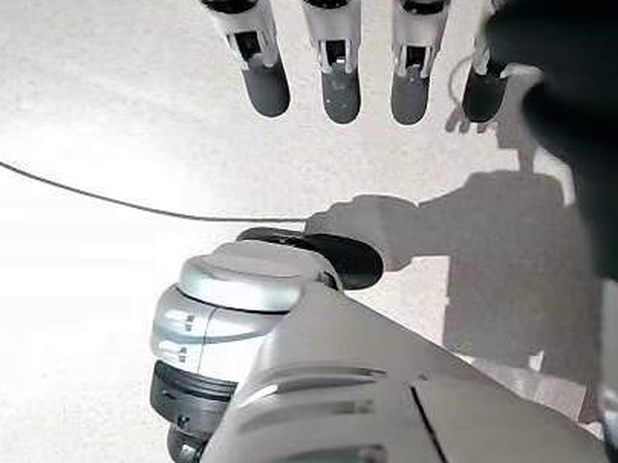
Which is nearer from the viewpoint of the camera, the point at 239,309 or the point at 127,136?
the point at 239,309

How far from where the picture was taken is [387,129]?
25.07 inches

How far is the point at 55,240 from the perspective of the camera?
57.4 centimetres

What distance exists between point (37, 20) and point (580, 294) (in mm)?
766

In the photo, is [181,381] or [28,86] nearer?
[181,381]

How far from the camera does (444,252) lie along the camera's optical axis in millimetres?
646

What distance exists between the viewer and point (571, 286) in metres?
0.65

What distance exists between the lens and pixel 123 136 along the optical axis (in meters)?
0.58

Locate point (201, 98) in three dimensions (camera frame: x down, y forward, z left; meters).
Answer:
(-0.158, 0.591, 0.125)

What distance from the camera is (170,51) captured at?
58.6cm

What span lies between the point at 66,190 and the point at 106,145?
6.6 centimetres

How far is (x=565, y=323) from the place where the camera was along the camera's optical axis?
0.65 m

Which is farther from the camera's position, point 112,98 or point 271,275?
point 112,98

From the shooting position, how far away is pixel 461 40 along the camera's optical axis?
64.6 centimetres

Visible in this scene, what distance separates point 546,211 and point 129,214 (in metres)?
0.56

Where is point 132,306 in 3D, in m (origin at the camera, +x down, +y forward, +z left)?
(0.088, 0.582, 0.203)

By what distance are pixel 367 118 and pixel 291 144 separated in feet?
0.36

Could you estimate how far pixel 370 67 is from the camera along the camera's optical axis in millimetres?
636

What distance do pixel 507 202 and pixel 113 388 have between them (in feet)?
1.84

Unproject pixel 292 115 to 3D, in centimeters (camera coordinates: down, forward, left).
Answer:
(-14.9, 61.6, 1.8)

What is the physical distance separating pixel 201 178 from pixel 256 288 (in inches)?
13.03
